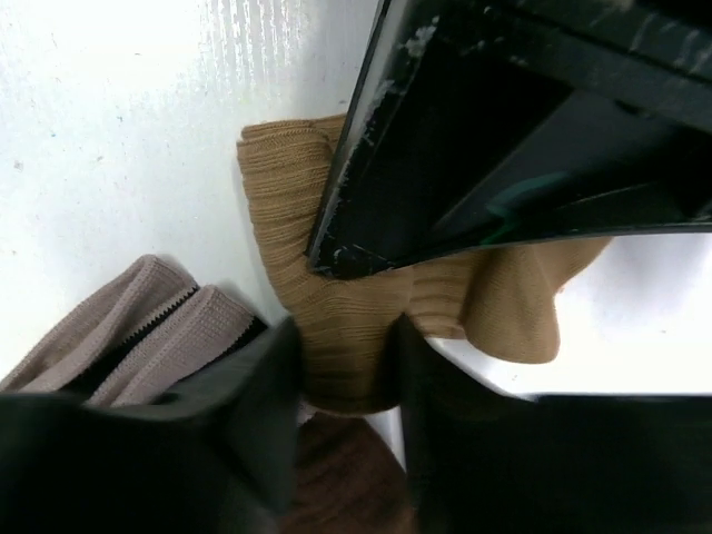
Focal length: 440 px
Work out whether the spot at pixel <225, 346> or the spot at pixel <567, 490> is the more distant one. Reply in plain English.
The spot at pixel <225, 346> is the more distant one.

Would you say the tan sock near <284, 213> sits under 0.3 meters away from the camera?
Yes.

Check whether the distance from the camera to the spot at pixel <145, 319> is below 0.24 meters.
Yes.

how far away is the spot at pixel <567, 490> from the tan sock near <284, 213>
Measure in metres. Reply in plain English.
The distance is about 0.103 meters.

